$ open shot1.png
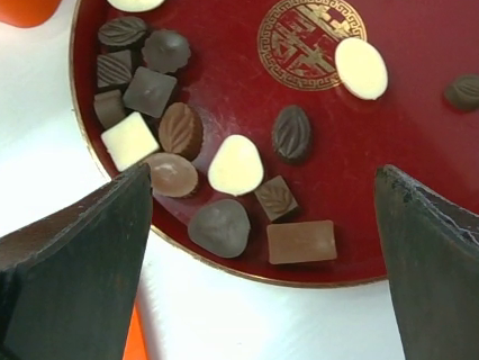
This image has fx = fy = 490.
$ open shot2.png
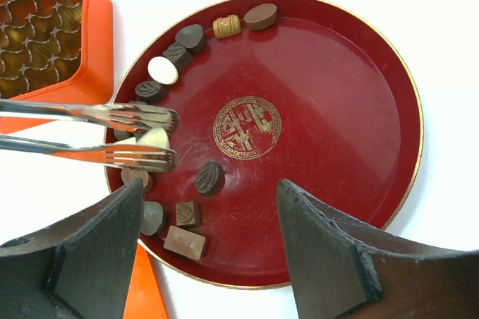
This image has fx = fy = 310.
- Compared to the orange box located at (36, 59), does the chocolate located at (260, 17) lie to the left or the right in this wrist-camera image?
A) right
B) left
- A
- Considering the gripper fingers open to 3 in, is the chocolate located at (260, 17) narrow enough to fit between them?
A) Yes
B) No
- A
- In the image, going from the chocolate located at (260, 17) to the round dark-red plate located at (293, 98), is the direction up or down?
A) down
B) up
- A
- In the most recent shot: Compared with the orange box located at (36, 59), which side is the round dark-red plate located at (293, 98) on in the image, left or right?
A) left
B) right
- B
